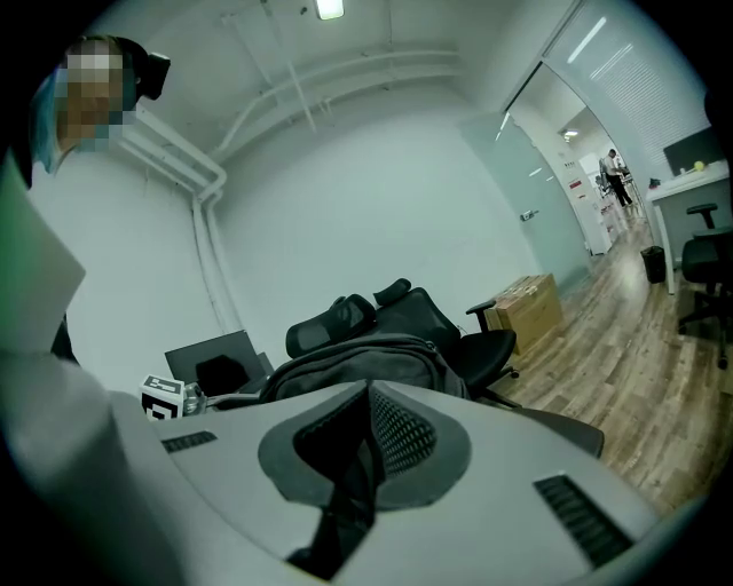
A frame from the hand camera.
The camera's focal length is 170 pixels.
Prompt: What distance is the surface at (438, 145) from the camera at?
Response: 165.4 centimetres.

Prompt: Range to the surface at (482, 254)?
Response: 164.4 centimetres.

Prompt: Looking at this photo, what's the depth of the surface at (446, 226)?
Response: 164.7 centimetres.

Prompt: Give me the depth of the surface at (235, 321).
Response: 136.4 centimetres.

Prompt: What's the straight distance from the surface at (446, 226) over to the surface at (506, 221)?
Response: 83.3 centimetres.

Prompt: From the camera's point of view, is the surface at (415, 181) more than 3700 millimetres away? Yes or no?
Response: No.

